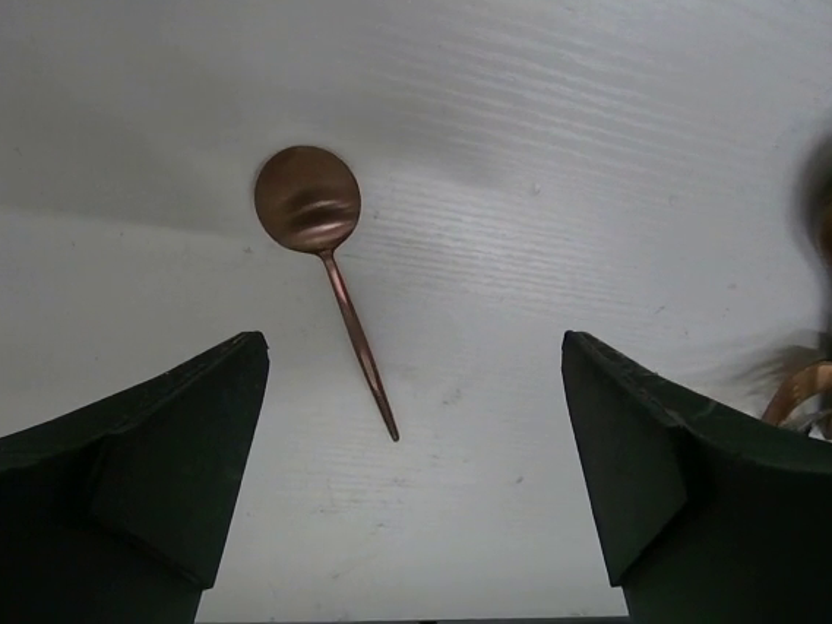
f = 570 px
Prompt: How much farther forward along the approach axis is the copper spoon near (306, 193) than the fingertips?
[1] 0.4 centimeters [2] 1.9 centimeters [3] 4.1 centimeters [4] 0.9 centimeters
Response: 3

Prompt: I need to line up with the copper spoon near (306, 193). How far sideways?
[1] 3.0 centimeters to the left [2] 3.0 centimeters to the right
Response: 1

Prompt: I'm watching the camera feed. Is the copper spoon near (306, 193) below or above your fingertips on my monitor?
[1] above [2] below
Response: 1

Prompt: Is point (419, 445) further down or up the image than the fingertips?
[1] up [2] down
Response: 2

